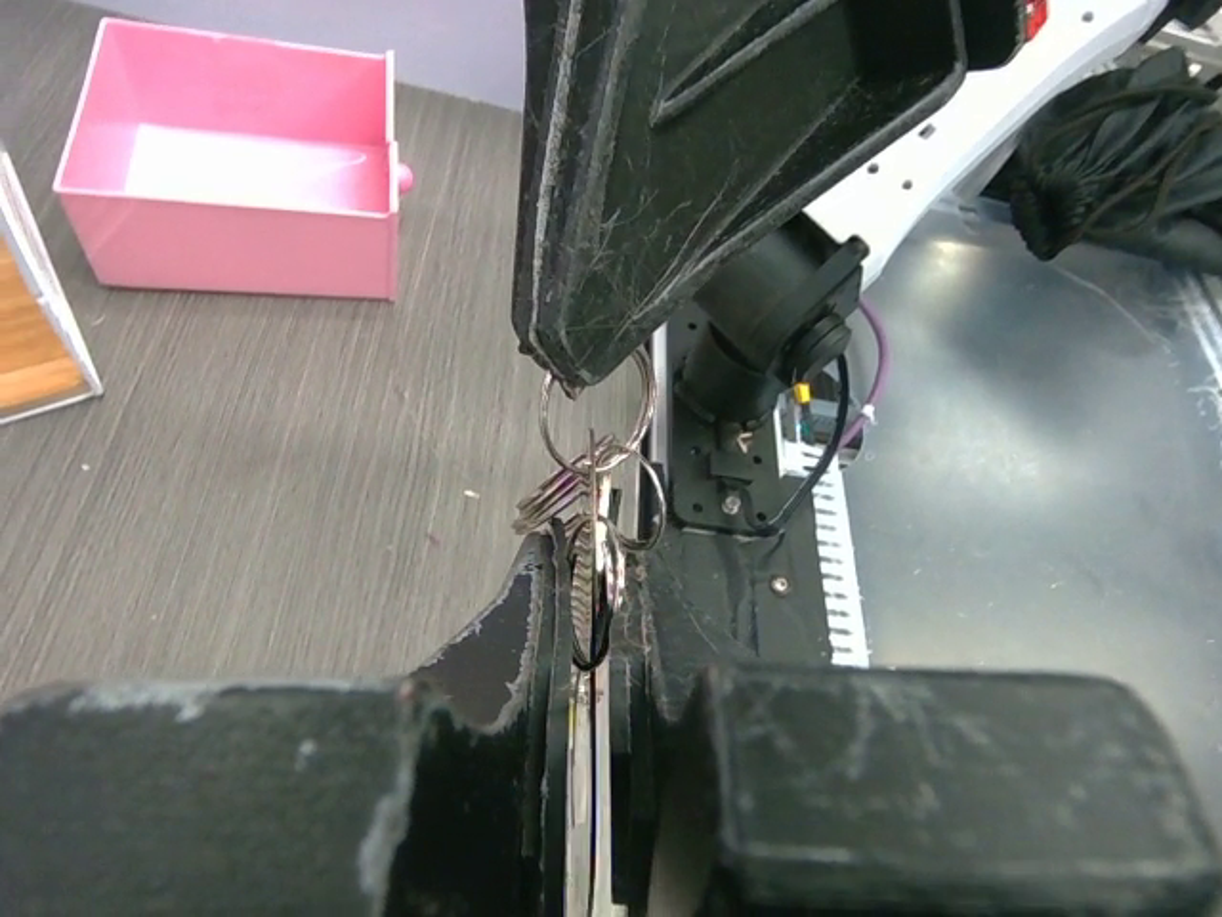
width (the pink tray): 0.173 metres
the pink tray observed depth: 0.495 metres
